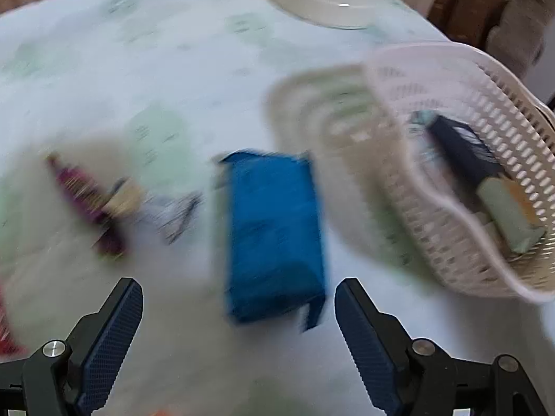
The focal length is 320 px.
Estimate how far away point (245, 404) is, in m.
0.127
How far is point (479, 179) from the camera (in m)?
0.157
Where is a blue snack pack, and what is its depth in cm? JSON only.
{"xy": [277, 273], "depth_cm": 13.5}
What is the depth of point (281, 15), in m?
0.296
